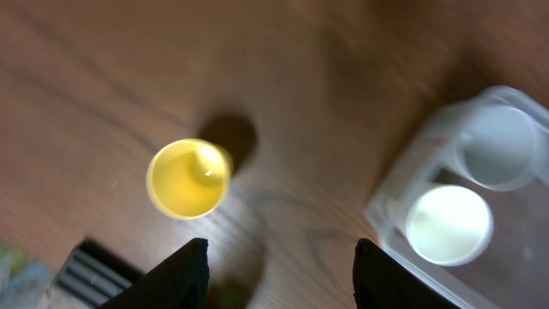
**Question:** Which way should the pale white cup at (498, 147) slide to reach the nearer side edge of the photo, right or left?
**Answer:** right

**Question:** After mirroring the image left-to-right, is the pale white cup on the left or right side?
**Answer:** left

